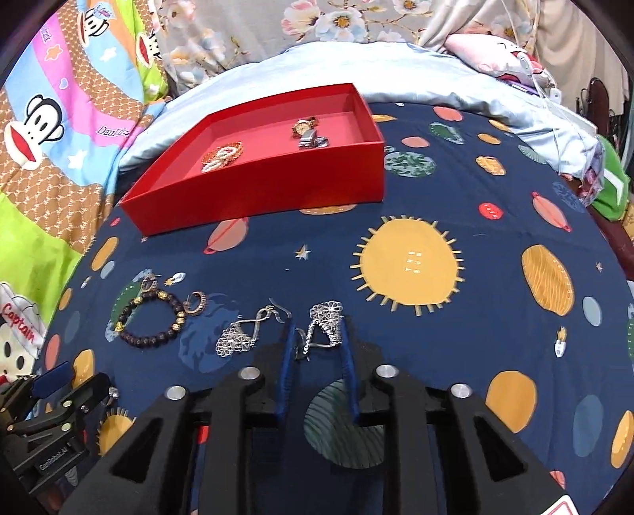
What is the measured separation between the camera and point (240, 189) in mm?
171

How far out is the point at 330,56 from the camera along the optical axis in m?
0.651

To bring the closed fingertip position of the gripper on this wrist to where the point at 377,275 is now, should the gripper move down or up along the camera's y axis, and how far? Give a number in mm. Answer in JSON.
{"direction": "up", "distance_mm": 32}

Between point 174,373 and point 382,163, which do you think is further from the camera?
point 382,163

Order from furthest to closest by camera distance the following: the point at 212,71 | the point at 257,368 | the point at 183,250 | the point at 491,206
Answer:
the point at 212,71 > the point at 183,250 > the point at 491,206 > the point at 257,368

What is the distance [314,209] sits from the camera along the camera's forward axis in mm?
185

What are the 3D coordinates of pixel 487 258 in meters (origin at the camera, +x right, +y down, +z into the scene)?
(0.111, -0.005, 0.133)

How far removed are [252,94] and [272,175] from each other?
1.238 ft

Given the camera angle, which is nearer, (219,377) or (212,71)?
(219,377)

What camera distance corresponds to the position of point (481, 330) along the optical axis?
109 millimetres

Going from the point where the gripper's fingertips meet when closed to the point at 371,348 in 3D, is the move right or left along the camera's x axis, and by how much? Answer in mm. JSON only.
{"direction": "right", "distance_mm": 20}

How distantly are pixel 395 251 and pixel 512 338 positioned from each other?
0.092 meters

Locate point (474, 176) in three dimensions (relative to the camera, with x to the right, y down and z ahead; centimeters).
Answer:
(14.7, -8.6, 18.6)

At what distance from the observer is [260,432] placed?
0.325 ft

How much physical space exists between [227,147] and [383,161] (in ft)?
0.696

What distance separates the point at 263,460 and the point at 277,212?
0.562ft

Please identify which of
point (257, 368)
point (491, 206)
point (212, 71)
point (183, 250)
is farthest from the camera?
point (212, 71)

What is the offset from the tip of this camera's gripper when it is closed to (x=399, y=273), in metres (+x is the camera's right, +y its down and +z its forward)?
(0.047, -0.033, 0.011)

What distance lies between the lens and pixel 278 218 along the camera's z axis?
0.614ft

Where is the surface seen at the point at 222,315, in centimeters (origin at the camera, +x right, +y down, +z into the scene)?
(-6.0, 3.0, 14.4)

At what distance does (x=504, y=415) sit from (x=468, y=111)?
432 mm

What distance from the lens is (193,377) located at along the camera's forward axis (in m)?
0.121

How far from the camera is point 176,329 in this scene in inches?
5.43

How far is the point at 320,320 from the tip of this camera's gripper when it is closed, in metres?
0.008

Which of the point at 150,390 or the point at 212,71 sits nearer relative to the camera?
the point at 150,390

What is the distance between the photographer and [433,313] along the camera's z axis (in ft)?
0.398

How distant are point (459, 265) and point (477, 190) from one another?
91 mm
